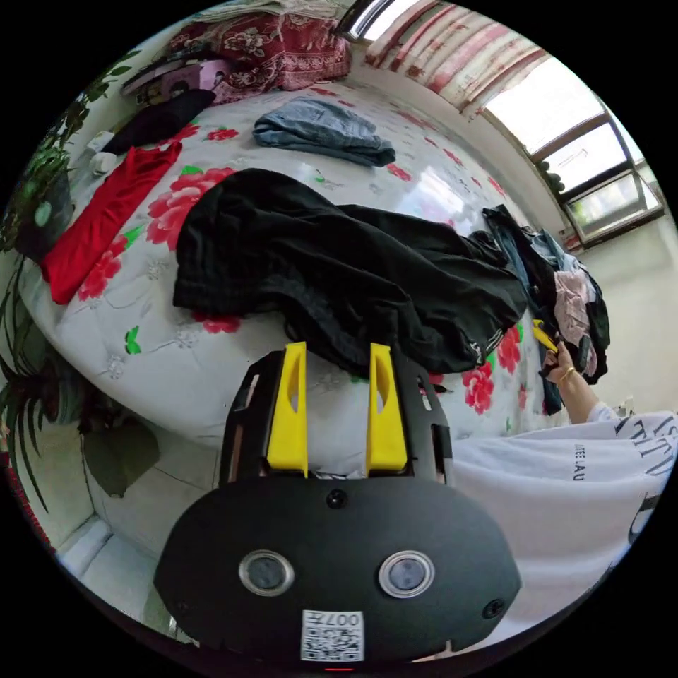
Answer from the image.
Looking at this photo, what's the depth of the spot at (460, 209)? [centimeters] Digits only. 45.0
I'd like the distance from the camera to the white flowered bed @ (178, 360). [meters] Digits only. 0.171
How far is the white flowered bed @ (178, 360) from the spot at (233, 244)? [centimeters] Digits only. 14.4
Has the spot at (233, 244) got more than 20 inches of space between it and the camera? No.
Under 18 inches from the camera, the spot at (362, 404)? Yes.
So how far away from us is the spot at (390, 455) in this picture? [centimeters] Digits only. 6.3
